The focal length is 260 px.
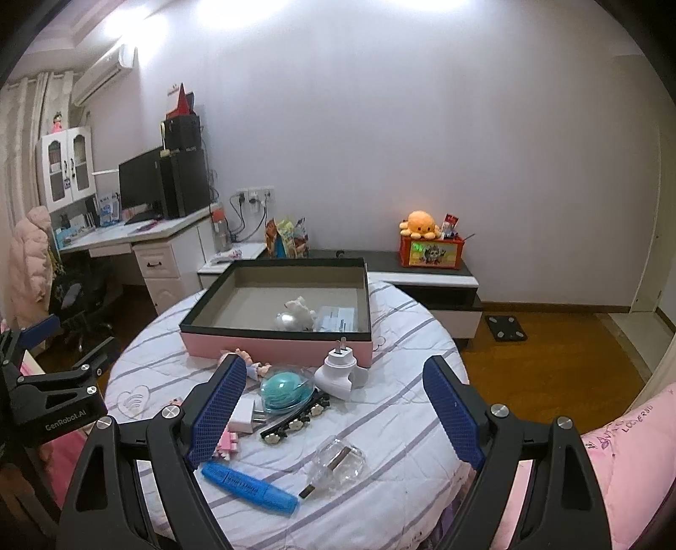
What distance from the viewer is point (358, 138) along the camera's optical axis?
1.23m

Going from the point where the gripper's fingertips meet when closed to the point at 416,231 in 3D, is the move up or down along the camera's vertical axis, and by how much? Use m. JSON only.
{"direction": "up", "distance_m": 0.330}

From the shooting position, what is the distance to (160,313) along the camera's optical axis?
50.91 inches

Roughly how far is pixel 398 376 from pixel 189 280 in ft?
4.15

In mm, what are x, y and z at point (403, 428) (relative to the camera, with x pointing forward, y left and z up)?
(251, -78, -152)

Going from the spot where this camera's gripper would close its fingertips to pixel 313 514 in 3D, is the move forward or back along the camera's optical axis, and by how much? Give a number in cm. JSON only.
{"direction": "forward", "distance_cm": 4.1}

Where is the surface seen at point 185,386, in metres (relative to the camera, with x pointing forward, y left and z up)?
(0.304, 0.205, -0.134)

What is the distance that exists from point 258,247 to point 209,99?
1.03 m

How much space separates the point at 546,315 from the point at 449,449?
199.0cm

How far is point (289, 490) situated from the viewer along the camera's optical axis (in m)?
0.19

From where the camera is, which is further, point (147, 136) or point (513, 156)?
point (147, 136)

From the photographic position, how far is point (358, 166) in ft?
4.28

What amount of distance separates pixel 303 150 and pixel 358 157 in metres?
0.31

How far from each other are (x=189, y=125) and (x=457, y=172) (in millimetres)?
1535

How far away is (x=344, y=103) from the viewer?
113.3 cm

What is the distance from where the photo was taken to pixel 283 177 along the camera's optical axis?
1.38 metres

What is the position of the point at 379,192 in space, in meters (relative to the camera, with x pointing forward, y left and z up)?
(1.362, -0.256, 0.543)

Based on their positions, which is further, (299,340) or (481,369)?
(481,369)

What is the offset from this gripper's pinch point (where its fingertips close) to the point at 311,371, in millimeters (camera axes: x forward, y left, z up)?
(207, 30, -72)

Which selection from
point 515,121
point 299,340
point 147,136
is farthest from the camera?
point 147,136

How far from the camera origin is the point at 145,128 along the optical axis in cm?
124.8

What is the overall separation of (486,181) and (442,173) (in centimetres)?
28.0

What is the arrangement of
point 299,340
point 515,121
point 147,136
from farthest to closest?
point 147,136
point 515,121
point 299,340

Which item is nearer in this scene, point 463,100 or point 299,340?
point 299,340

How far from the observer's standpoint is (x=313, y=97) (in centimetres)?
113.3

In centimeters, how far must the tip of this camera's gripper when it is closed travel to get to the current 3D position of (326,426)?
17.4

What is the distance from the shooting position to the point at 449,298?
1217 millimetres
